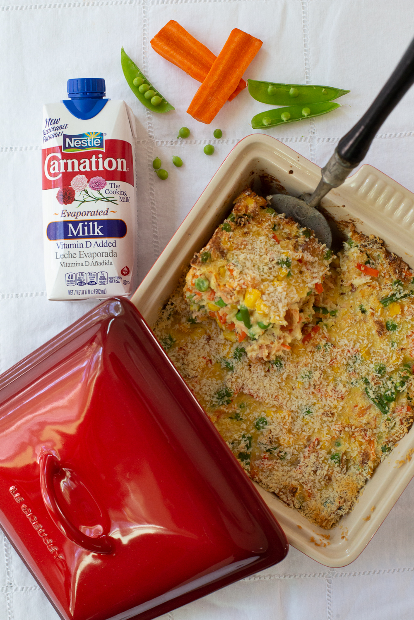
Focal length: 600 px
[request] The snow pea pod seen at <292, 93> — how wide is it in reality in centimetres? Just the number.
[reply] 1.7
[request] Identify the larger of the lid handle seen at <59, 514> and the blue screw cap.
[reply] lid handle
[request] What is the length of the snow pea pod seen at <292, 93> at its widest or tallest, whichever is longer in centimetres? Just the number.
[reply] 8.3
